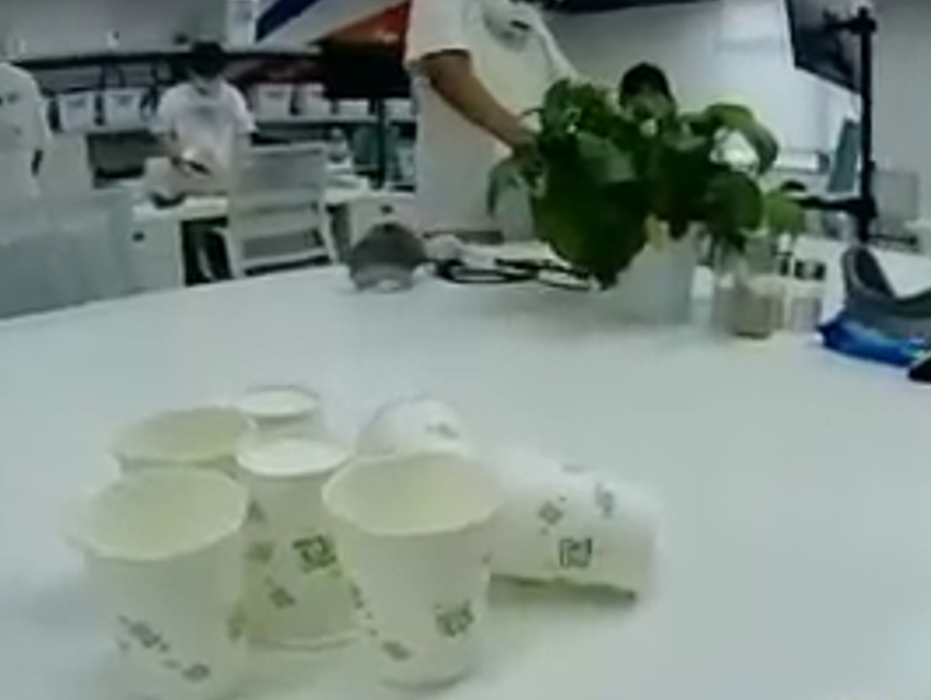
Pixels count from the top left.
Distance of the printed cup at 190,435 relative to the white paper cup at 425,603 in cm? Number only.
15.2
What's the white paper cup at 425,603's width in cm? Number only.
5.4
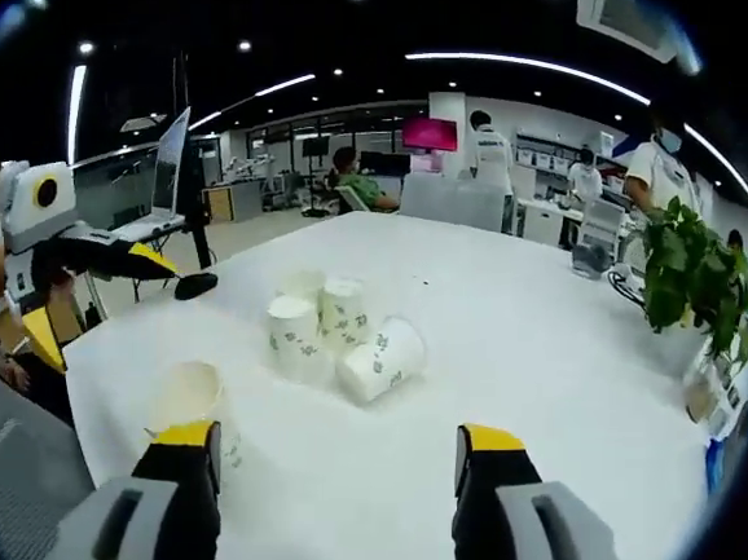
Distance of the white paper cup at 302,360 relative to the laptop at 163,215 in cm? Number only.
50.7
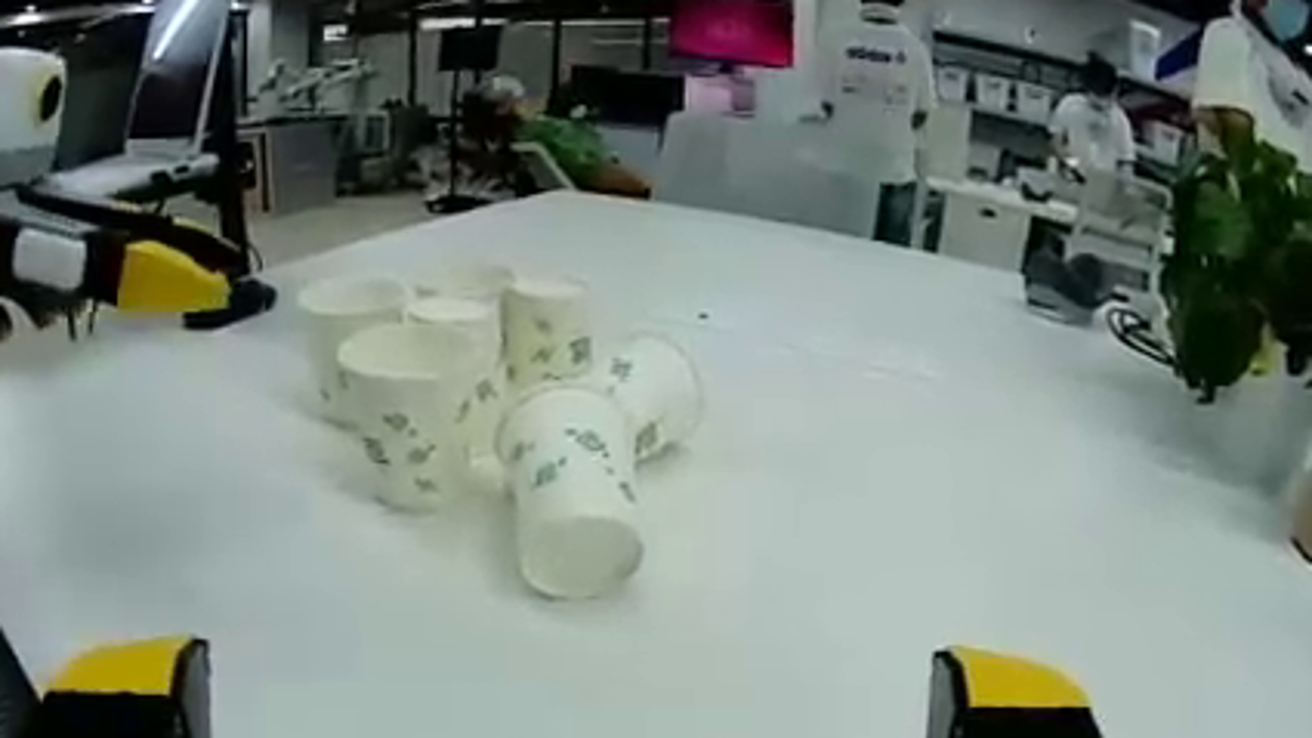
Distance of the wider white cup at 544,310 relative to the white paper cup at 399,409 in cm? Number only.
13.6
